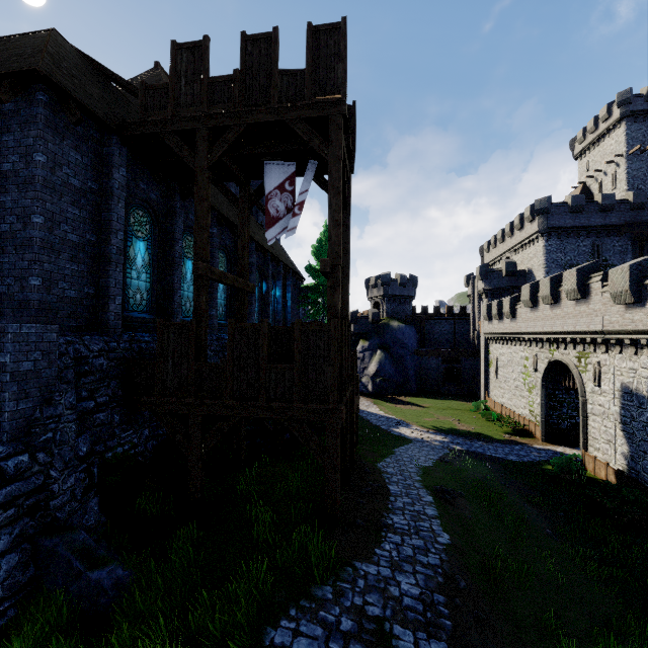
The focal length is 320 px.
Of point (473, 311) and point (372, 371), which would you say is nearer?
point (372, 371)

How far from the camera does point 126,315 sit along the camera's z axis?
33.8 feet

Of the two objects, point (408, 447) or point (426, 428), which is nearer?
point (408, 447)

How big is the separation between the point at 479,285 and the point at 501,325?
15.3 m

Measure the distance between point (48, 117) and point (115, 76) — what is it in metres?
4.12

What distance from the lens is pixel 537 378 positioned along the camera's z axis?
85.2 ft

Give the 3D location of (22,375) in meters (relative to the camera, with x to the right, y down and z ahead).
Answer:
(-5.97, 1.01, 6.42)

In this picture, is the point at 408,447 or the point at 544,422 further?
the point at 544,422

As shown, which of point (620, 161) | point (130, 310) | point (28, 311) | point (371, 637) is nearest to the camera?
point (371, 637)

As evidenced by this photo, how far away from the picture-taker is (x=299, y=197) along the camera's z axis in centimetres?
1117

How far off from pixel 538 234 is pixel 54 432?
45.3m

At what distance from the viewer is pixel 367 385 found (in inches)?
1754

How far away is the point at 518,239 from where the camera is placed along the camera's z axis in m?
42.6

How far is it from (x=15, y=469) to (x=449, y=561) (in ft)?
30.0

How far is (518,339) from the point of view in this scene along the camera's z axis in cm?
2892

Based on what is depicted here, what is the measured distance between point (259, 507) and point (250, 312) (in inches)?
536

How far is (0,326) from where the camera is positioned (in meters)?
6.24

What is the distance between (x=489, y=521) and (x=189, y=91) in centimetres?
1696

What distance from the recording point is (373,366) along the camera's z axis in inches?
1778

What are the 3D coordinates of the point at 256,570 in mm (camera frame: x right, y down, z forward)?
(-1318, 4827, 6344)

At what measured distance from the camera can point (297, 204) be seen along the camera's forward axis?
11.2 meters

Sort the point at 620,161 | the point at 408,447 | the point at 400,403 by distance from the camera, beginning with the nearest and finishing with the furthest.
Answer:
1. the point at 408,447
2. the point at 400,403
3. the point at 620,161

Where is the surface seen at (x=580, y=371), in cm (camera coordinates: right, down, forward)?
(1620, 297, 2045)
